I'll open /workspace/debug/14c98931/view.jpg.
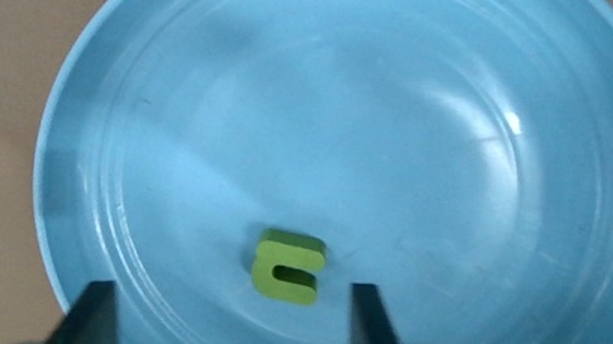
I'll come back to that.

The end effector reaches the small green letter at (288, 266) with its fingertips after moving 0.7 inches to the right, 0.2 inches up and 1.5 inches forward.
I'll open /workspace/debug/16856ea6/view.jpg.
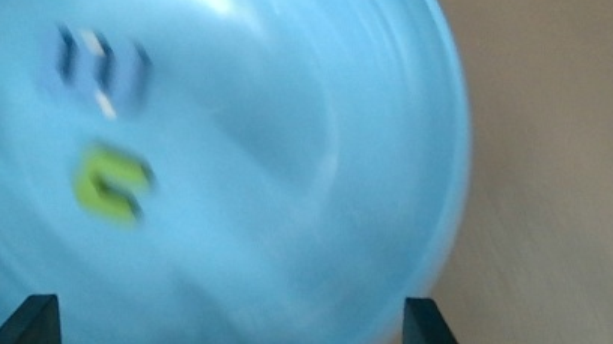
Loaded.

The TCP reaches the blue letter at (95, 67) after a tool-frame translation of 2.0 inches to the left, 2.9 inches up and 1.9 inches forward.
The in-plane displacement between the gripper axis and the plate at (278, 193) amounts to 0.6 inches to the right and 1.1 inches up.
